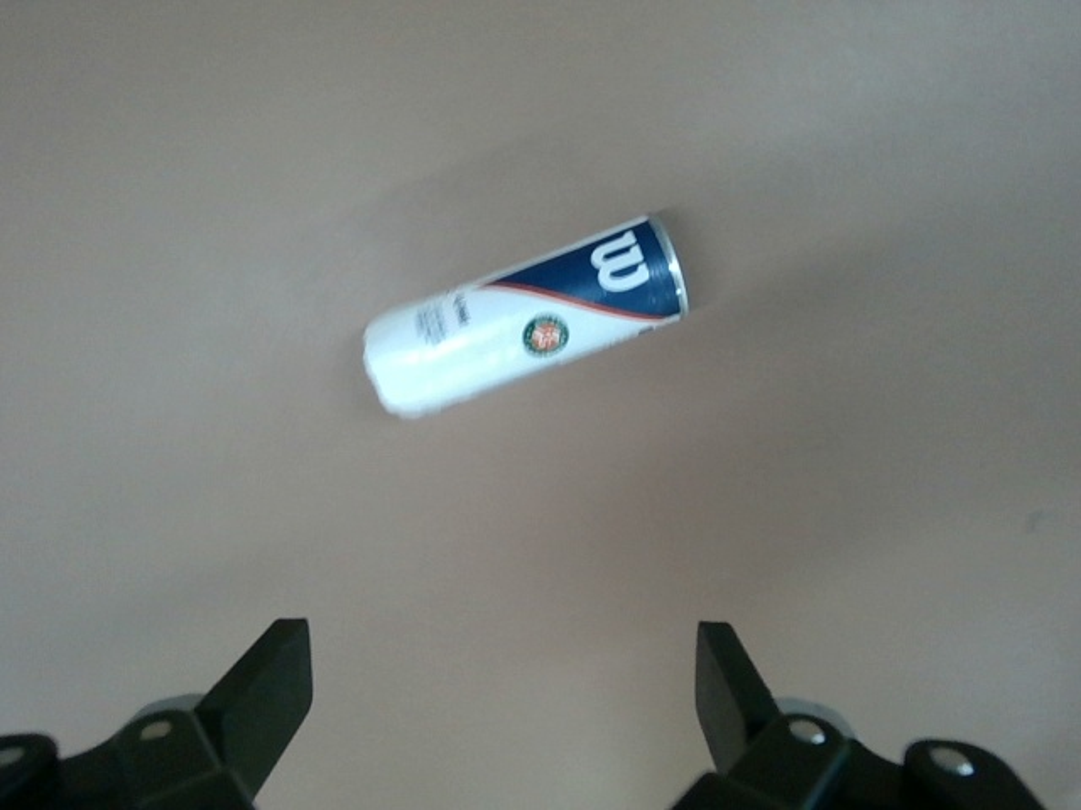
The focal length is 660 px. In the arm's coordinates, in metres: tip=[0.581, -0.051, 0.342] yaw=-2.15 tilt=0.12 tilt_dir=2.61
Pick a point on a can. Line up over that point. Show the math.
Can: at (456, 345)
Going straight down, the gripper lands at: (529, 399)
Error right in the picture ≈ -0.044 m
Error up in the picture ≈ 0.050 m
Picture right, in the arm's axes = (cos(yaw), sin(yaw)) = (cos(-2.15), sin(-2.15)) = (-0.547, -0.837)
Picture up, in the arm's axes = (-sin(yaw), cos(yaw)) = (0.837, -0.547)
Move = error right × picture right + error up × picture up = -0.044 × (-0.547, -0.837) + 0.050 × (0.837, -0.547) = (0.066, 0.009) m
Goal = tip + move = (0.581, -0.051) + (0.066, 0.009) = (0.647, -0.042) m
Length of the move = √(0.066² + 0.009²) = 0.067 m
Already lined up (within 0.02 m)? 0.067 ≥ 0.02, so no
